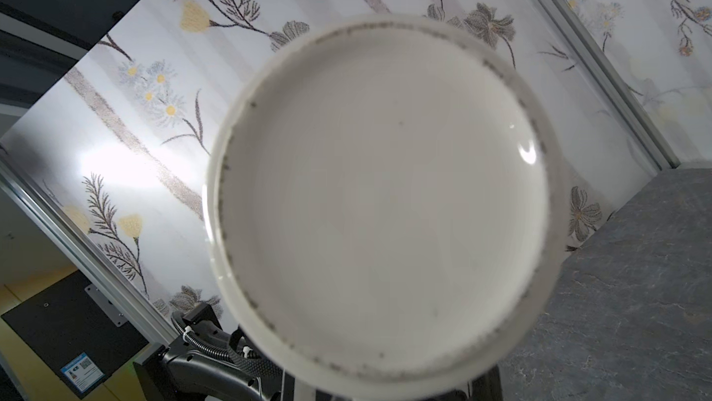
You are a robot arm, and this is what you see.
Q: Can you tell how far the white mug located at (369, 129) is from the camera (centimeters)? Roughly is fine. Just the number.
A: 7
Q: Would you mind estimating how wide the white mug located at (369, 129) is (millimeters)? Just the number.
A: 69
